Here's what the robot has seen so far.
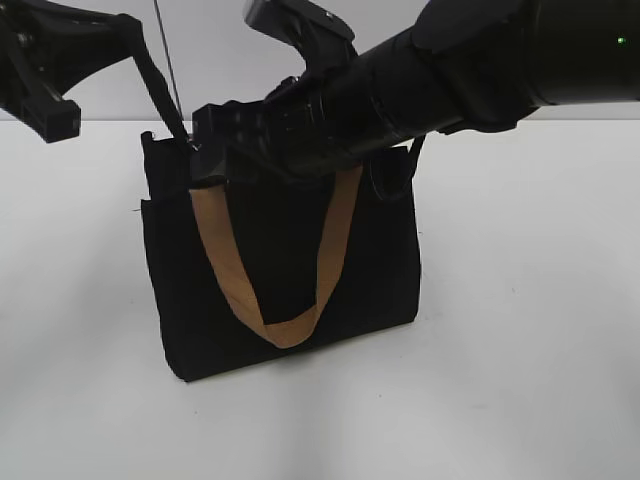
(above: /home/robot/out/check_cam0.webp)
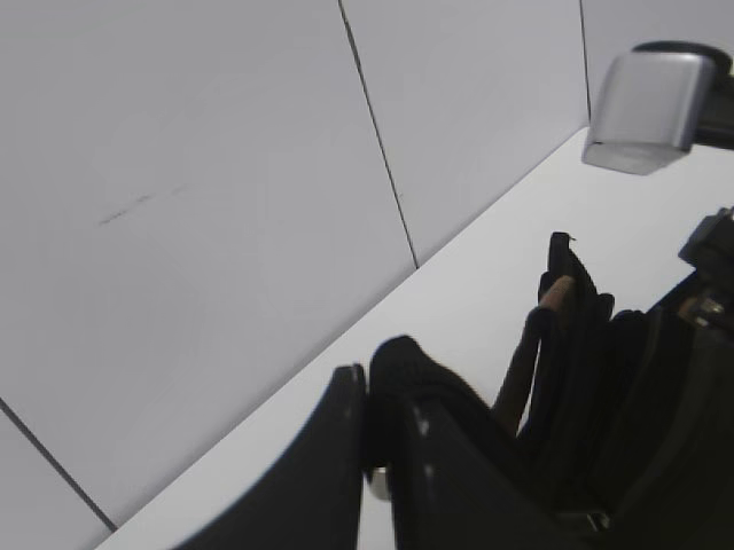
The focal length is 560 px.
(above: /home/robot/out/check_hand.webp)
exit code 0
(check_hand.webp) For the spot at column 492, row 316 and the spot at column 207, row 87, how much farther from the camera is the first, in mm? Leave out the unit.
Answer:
89
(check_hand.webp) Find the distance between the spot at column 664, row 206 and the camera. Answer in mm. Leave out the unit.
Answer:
565
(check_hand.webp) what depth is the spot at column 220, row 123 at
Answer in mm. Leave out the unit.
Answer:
439
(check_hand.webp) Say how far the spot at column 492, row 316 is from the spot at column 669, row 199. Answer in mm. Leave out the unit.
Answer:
227
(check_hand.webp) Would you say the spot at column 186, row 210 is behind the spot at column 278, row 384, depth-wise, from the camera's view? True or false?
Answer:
false
